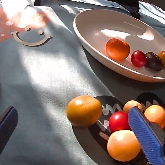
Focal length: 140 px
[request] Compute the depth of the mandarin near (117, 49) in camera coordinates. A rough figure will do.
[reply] Around 9 inches.
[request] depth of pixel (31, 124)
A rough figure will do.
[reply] Around 6 inches.
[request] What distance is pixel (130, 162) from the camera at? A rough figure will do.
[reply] Around 6 inches.
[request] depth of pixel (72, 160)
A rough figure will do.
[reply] Around 6 inches.
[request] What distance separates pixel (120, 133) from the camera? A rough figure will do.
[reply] Around 6 inches.
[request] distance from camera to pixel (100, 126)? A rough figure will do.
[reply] Around 7 inches.
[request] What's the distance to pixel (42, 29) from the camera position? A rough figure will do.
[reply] Around 11 inches.
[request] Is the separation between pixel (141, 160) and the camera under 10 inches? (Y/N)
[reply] Y.
